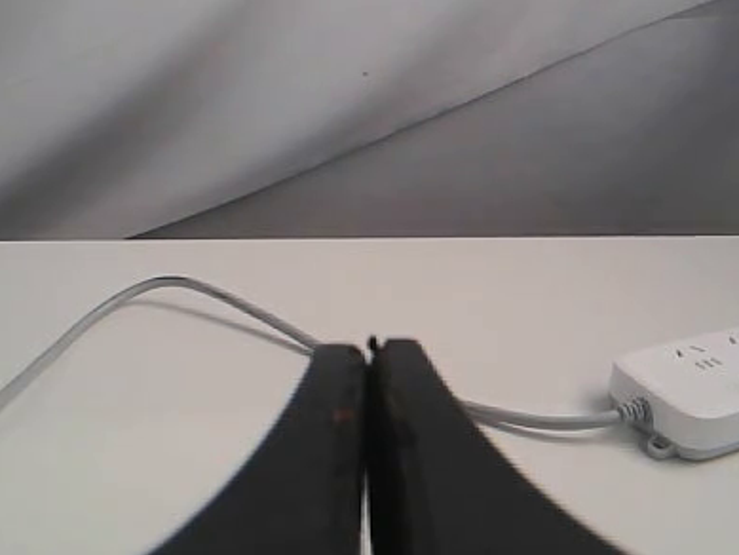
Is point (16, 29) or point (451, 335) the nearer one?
Point (451, 335)
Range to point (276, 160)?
Roughly 37.5 inches
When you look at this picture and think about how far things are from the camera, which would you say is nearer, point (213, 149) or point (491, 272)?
Point (491, 272)
